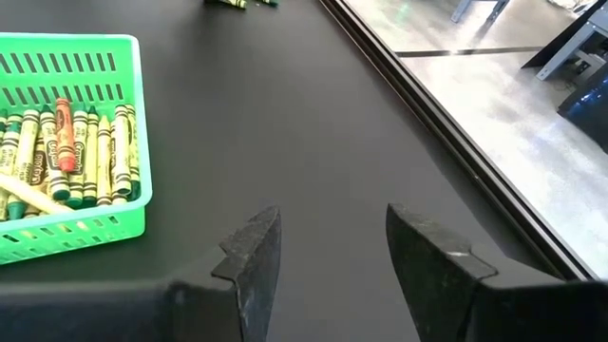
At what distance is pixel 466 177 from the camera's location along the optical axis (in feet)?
0.981

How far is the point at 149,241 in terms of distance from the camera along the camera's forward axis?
7.78 inches

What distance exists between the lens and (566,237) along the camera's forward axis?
4.714ft

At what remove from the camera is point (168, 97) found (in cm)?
28.0

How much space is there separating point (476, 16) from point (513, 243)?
133.18 inches

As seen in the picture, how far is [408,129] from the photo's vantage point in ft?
1.067

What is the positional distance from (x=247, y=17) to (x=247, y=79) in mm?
128

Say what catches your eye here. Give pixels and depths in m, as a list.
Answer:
- green basket (66, 142): 0.199 m

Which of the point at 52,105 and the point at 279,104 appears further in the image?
the point at 279,104

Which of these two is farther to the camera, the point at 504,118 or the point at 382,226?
the point at 504,118

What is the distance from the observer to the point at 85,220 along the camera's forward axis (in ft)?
0.499

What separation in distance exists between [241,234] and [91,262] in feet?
0.493

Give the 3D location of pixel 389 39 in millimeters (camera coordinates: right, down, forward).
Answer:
(624, -953, 2253)

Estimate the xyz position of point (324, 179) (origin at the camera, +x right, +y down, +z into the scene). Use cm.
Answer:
(1.7, 0.8, 26.0)

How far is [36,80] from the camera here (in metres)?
0.222

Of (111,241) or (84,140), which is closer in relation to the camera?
(111,241)

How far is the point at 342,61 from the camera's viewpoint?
0.381 metres

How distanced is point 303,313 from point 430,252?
14.0 centimetres
